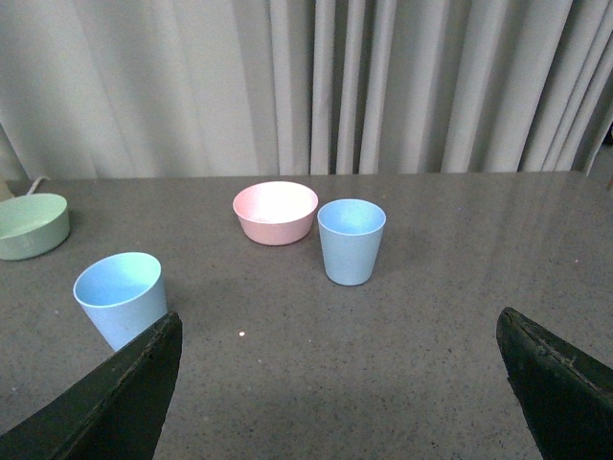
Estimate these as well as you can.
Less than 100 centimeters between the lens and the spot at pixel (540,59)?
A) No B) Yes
B)
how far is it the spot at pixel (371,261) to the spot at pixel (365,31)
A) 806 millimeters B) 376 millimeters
B)
